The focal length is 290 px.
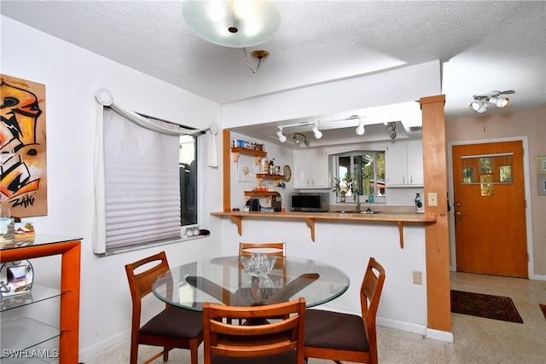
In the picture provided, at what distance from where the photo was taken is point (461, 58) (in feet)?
8.39

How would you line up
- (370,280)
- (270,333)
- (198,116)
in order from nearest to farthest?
(270,333) < (370,280) < (198,116)

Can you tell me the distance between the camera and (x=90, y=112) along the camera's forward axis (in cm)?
233

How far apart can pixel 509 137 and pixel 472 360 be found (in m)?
3.60

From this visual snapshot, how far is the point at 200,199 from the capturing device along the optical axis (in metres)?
3.53

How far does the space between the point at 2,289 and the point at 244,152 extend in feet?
9.31

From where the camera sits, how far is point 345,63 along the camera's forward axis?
2.58 m

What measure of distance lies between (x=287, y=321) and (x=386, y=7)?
75.3 inches

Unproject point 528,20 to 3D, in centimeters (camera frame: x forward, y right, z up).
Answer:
(200, 179, 113)

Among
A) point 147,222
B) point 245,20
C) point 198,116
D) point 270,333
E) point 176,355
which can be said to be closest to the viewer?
point 270,333

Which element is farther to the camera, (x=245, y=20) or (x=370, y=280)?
(x=370, y=280)

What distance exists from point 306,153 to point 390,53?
323 centimetres

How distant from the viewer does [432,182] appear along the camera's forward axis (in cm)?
253

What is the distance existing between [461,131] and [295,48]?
12.3ft

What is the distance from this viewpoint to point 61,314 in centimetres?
159

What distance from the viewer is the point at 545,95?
355cm

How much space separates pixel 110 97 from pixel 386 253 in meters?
2.88

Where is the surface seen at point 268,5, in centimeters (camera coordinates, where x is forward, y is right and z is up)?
(141, -2, 87)

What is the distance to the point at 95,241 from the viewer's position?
2275mm

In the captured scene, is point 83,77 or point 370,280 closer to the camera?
point 370,280

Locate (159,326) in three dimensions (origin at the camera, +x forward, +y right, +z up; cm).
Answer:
(172, -69, -87)

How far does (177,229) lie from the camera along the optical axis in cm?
315

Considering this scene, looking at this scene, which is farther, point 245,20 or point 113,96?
point 113,96
